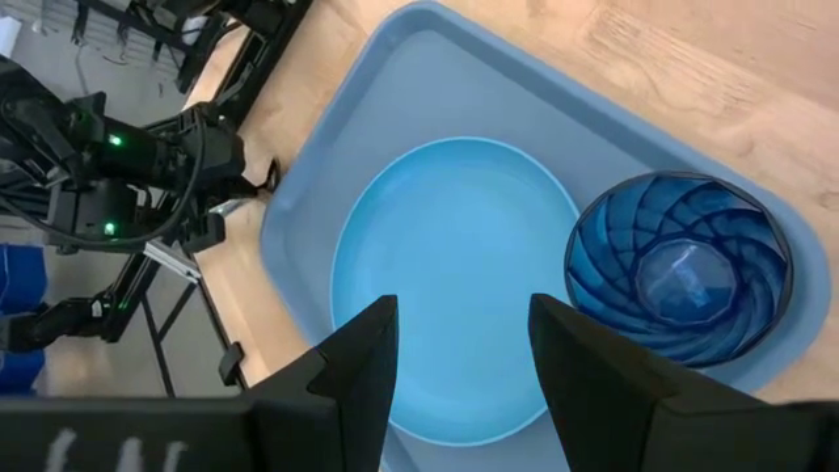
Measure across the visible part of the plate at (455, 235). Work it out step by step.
Real span ≈ 25.2 cm
Edge pixels: (418, 437), (479, 138)
Span in the image = √((479 − 418)² + (437 − 138)²) = 305 px
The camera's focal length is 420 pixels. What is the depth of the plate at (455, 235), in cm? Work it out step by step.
Depth = focal length × real span / span in the image = 420 × 25.2 / 305 = 34.7 cm
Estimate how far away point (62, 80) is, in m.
3.208
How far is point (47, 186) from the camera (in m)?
0.384
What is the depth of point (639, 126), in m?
0.288
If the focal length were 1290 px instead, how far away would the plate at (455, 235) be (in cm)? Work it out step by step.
Depth = focal length × real span / span in the image = 1290 × 25.2 / 305 = 106.6 cm
